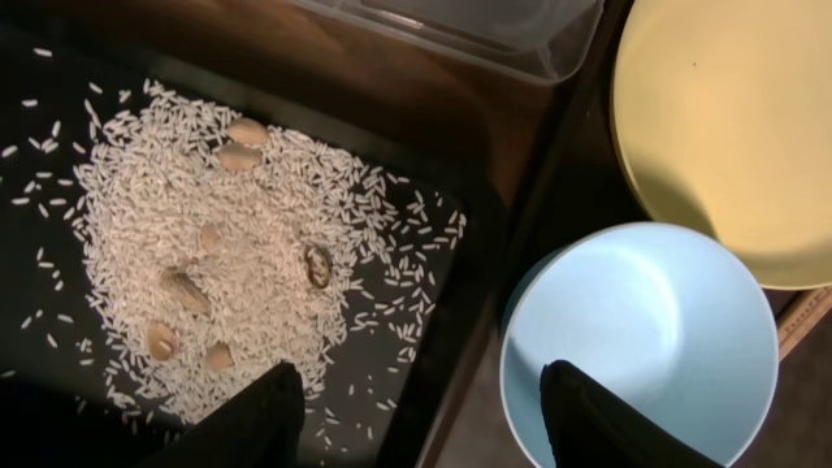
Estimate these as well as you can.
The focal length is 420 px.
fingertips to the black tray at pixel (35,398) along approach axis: 76 mm
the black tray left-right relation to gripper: Left
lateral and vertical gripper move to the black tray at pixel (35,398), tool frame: Left 185 mm, down 88 mm
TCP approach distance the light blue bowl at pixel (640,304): 109 mm
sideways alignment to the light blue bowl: Right 115 mm
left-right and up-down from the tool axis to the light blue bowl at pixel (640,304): Right 115 mm, down 56 mm
